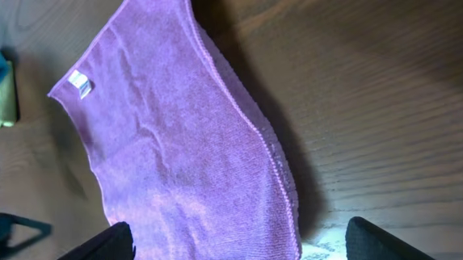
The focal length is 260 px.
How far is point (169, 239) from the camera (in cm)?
29.2
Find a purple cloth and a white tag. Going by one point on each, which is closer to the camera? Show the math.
Purple cloth: pixel (190, 165), depth ≈ 26.2 cm
White tag: pixel (78, 79), depth ≈ 35.3 cm
Depths: 26.2 < 35.3
Answer: purple cloth
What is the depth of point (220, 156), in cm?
23.7
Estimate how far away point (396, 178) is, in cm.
16.6
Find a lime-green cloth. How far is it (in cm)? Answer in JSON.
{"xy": [5, 103], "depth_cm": 50.5}
